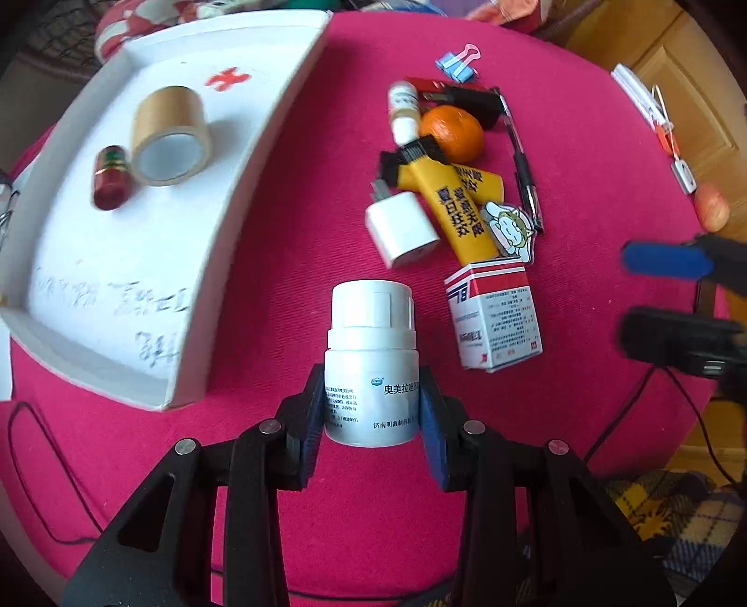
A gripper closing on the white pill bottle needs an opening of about 1.3 inches.
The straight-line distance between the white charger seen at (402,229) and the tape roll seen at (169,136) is 5.3 inches.
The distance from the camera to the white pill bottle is 3.6 inches.
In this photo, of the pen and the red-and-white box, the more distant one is the pen.
